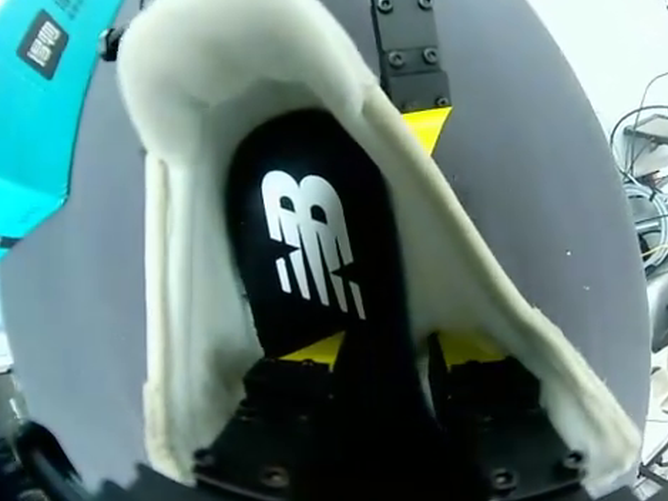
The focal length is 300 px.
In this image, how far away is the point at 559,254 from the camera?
12.9cm

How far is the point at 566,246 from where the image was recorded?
0.129 meters

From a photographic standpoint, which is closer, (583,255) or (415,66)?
(415,66)

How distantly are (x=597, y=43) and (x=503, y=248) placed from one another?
1.813 m

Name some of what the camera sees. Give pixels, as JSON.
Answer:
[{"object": "black insole", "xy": [316, 246]}]

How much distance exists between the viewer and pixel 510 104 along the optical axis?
0.138 meters

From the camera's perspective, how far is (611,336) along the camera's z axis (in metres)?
0.120

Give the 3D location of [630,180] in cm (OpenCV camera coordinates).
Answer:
(79.7, -17.9, 49.9)

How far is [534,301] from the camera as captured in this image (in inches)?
5.10

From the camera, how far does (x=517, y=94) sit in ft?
0.452

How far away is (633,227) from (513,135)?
109mm

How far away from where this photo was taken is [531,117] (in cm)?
13.6

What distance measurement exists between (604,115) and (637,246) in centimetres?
74.2

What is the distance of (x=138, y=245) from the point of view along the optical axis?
159 mm

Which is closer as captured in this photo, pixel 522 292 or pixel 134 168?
pixel 522 292

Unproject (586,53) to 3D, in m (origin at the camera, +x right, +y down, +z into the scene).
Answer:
(1.196, -0.971, 0.829)

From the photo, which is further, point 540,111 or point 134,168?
point 134,168
